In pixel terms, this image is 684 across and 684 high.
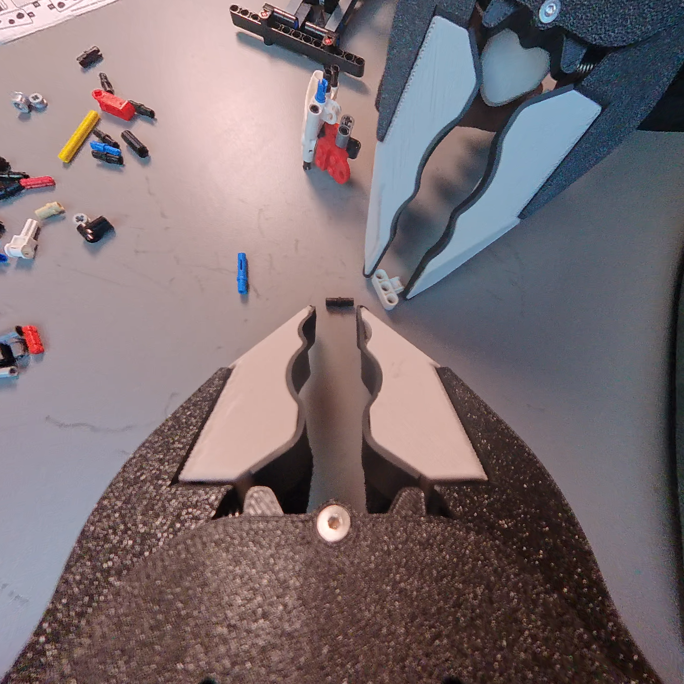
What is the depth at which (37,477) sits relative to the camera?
0.434ft

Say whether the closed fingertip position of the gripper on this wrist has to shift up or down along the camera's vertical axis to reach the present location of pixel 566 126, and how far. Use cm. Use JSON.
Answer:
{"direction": "up", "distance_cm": 6.6}

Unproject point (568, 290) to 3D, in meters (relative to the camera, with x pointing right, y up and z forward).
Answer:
(0.143, 0.032, 0.181)

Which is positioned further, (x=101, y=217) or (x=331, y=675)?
(x=101, y=217)

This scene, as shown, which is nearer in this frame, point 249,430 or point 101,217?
point 249,430

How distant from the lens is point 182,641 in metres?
0.039

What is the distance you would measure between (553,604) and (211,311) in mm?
166

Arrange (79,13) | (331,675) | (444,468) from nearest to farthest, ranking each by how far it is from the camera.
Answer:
(331,675) → (444,468) → (79,13)

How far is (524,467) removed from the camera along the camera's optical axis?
66mm

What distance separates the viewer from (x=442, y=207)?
7.44 inches

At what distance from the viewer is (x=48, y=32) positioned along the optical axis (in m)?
0.197

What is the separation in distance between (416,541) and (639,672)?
32 millimetres

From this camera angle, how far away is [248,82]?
0.202m

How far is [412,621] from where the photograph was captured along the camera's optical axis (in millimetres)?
41

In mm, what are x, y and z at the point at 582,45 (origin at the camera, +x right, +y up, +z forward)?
(80, 99, 95)

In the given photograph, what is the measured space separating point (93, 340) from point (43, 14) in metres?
0.243

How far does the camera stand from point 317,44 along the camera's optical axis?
0.202 metres

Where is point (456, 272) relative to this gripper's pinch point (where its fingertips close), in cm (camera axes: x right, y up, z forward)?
(7.1, 2.9, 2.5)

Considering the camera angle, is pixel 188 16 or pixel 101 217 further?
pixel 188 16

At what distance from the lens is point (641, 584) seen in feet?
0.463

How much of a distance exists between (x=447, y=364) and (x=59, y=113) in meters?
0.288

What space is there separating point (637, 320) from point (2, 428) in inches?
13.86

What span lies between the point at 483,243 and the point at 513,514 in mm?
118

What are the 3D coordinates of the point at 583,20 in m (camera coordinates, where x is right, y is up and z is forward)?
(0.076, 0.101, 0.090)

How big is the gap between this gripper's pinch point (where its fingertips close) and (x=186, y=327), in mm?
85

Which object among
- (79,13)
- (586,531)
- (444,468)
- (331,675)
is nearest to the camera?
(331,675)

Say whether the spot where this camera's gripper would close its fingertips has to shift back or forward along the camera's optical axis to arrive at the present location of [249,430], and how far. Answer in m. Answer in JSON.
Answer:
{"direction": "back", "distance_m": 0.078}
